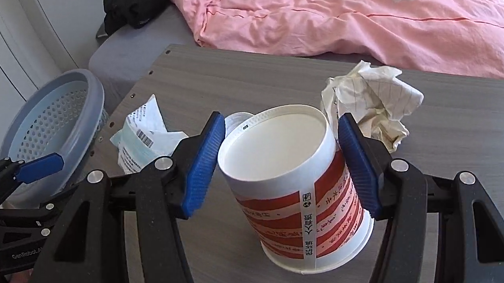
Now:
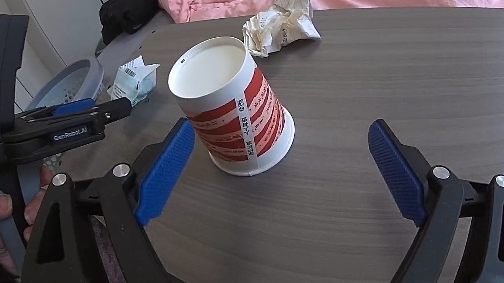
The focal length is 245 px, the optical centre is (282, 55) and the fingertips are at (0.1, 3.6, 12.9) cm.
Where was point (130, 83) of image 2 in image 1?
[145, 155]
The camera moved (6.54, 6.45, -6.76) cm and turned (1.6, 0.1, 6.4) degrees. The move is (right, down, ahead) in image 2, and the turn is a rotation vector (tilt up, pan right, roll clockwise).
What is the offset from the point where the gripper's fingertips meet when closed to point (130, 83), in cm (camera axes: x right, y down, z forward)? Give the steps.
In image 1: (145, 155)
Lens distortion: too large to triangulate
Depth ≈ 22.6 cm
Right of the camera ≈ -16.4 cm
Down from the camera ≈ 3.0 cm
Offset = (right, down, depth) - fingertips = (-16.4, 3.0, 22.6) - (0.1, 3.6, 12.9) = (-16.5, -0.6, 9.7) cm
Between the fingers? no
